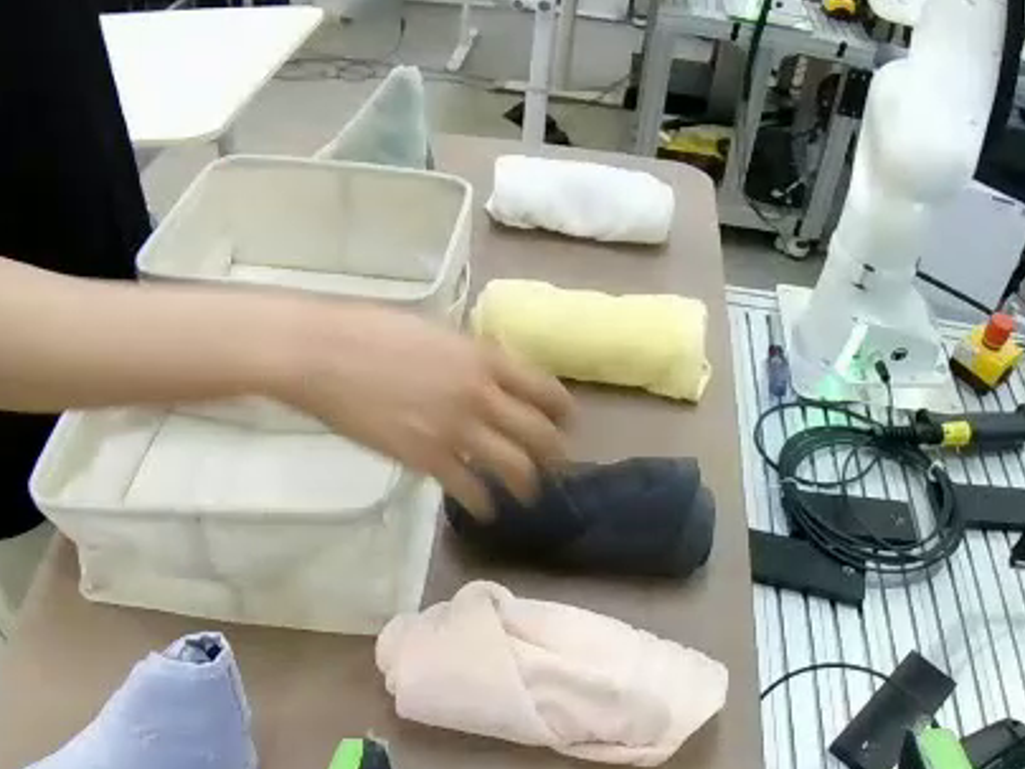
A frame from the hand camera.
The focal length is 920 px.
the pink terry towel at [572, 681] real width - 9.8 centimetres
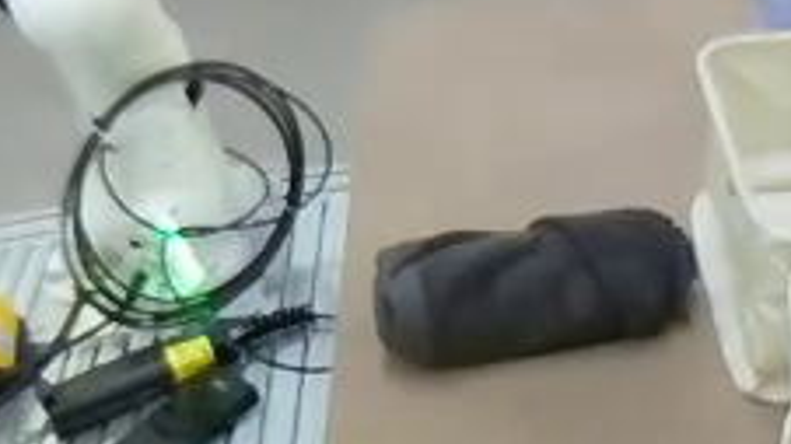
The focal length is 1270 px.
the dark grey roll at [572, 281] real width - 8.3 centimetres
